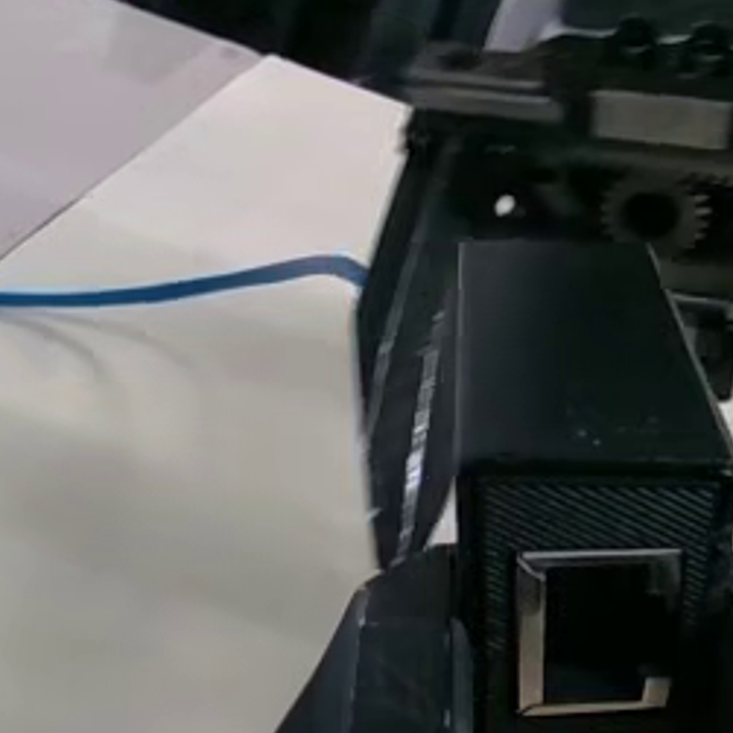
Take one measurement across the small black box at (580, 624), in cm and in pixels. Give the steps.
Real size ≈ 1.7 cm
Edge pixels: (468, 624), (705, 624)
Size in pixels = 705 - 468 = 237 px
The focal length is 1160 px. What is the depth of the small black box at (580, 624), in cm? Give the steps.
Distance from the camera = focal length · real size / size in pixels = 1160 · 1.7 / 237 = 8.3 cm
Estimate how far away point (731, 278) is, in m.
0.159
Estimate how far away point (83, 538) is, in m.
0.304
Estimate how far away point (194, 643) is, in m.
0.286
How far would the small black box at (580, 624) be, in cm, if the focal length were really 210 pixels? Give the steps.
Distance from the camera = focal length · real size / size in pixels = 210 · 1.7 / 237 = 1.5 cm
